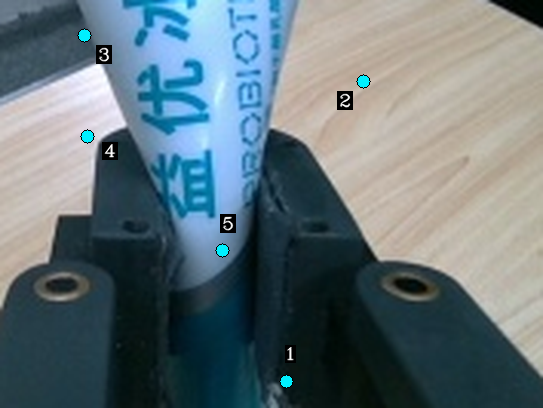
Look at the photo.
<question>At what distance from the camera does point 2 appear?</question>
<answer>40.8 centimetres.</answer>
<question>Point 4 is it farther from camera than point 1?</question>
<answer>Yes.</answer>
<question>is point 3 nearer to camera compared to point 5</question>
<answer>No.</answer>
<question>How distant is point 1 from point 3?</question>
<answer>138.4 centimetres.</answer>
